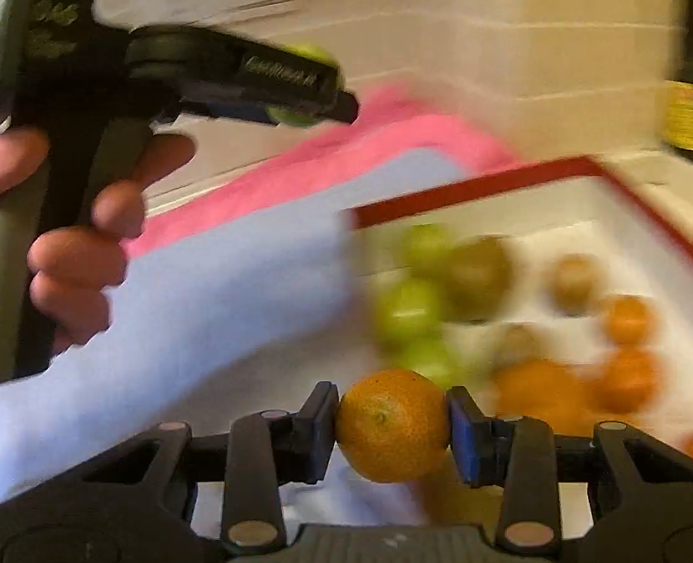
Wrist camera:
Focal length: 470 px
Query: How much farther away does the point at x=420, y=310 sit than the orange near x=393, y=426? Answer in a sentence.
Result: The point at x=420, y=310 is farther from the camera than the orange near x=393, y=426 by 15.7 centimetres.
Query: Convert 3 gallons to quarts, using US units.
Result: 12 quarts
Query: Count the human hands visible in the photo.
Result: There is one human hand visible.
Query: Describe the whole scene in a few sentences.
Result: A black gripper holds an orange fruit in front of a white box with a red rim that contains green, orange and brownish round items. On the left, a hand grips a dark handheld device, with light blue and pink fabric behind it. The background is blurry and includes a pale tiled wall.
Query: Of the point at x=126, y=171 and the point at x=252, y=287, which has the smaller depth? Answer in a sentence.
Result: Comparing how far the point at x=126, y=171 and the point at x=252, y=287 are from the camera, the nearer is the point at x=126, y=171.
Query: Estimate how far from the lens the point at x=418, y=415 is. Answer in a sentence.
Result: The picture puts the point at x=418, y=415 at a depth of 11.6 centimetres.
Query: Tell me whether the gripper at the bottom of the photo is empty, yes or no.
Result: No, it isn't.
